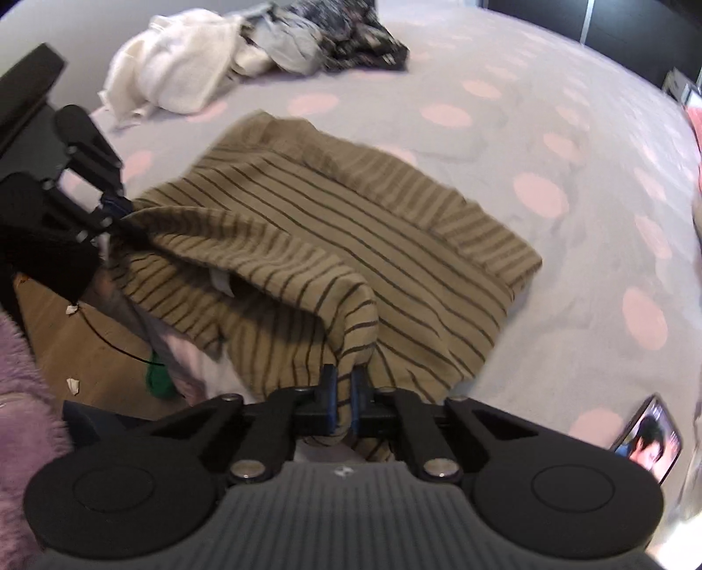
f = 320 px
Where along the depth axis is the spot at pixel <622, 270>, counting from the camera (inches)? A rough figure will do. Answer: The camera is 10 inches from the spot at pixel <622, 270>.
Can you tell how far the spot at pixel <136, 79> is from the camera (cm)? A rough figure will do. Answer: The depth is 39 centimeters.
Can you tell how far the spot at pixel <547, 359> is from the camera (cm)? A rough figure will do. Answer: 21 centimeters.
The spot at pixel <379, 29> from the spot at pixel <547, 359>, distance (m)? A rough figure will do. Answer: 0.60 meters
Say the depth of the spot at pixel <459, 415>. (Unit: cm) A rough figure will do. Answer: I'd estimate 7 centimeters.
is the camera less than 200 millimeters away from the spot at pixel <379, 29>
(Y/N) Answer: N.
